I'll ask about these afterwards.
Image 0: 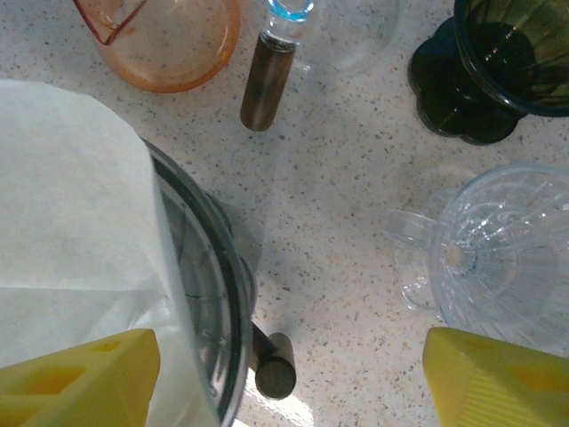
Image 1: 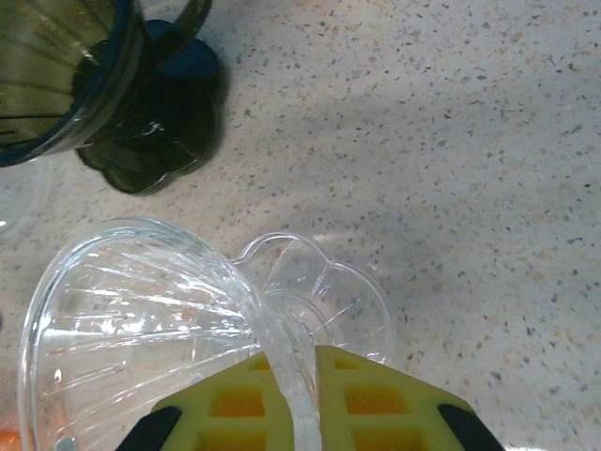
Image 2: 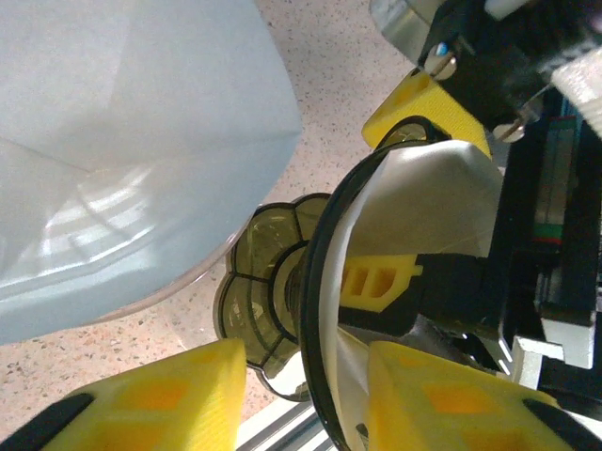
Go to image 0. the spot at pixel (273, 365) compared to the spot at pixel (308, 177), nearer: the spot at pixel (273, 365)
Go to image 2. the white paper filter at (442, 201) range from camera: 124 millimetres
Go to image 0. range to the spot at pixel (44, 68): 254 millimetres
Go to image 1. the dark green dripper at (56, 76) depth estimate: 179 millimetres
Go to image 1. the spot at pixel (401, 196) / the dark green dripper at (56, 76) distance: 177 millimetres
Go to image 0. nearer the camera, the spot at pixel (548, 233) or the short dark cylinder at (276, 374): the short dark cylinder at (276, 374)
